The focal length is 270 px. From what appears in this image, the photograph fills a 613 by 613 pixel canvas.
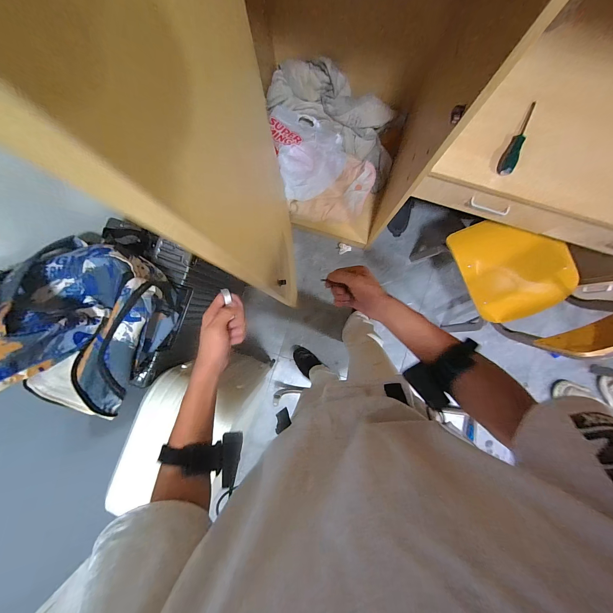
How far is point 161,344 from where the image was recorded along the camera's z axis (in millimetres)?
737

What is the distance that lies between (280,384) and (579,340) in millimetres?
1193

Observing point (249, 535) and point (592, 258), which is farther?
point (592, 258)

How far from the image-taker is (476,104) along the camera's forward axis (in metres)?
0.438

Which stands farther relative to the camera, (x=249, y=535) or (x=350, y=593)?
(x=249, y=535)

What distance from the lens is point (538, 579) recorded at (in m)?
0.150

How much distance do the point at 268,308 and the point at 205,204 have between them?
0.751 meters

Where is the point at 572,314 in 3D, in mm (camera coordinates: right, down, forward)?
(1177, 35, 1215)

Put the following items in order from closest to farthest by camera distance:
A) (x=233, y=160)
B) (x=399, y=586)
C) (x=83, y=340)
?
(x=399, y=586) < (x=83, y=340) < (x=233, y=160)

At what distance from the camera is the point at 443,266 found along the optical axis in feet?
4.255

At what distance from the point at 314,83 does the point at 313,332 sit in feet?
3.465

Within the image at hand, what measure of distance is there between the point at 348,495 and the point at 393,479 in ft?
0.145

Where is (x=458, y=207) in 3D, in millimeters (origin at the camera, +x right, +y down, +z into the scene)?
(421, -276, 762)

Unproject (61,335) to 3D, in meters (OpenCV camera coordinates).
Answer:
(-0.473, 0.055, 0.529)

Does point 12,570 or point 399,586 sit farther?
point 12,570

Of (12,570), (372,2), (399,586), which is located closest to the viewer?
(399,586)

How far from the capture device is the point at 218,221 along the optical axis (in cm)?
66.8

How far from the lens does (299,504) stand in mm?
269

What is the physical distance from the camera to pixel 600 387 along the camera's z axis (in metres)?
1.219

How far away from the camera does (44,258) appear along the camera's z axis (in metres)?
0.573

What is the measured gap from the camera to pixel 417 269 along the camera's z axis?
1.325 meters

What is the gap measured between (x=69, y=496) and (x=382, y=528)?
4.202ft

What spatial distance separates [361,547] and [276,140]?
3.741 ft
